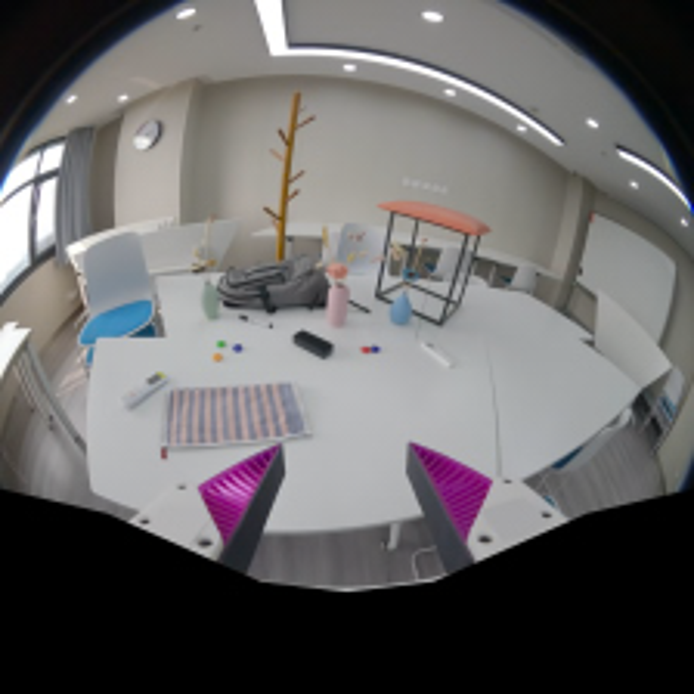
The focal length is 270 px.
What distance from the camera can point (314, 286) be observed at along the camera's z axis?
1047mm

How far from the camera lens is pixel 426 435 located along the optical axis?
619mm

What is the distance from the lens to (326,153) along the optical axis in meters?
2.38

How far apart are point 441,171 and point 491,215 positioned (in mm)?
958

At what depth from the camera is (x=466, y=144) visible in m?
2.38

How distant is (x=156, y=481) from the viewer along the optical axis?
0.40 metres

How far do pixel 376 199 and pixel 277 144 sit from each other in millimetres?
1300

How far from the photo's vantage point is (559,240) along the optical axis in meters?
3.28

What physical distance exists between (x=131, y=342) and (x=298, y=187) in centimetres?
251.9

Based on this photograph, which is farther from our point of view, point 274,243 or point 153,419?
point 274,243

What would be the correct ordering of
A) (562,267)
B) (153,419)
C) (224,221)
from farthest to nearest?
(562,267) > (224,221) > (153,419)

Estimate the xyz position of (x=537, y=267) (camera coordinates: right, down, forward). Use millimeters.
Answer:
(2759, -1133, 3094)

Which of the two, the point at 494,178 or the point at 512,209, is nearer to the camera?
the point at 494,178

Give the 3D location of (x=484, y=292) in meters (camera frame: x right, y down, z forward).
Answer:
(0.933, -0.362, 1.653)

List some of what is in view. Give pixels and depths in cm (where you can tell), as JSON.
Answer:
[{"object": "wooden coat stand", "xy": [286, 175], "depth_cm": 124.8}, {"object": "white table", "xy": [404, 419], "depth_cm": 65.6}, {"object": "blue chair", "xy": [116, 289]}, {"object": "striped towel", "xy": [224, 413], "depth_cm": 58.6}]

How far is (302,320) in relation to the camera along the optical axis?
3.312 feet

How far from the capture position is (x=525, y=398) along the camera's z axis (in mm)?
772

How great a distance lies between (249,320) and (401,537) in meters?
1.20
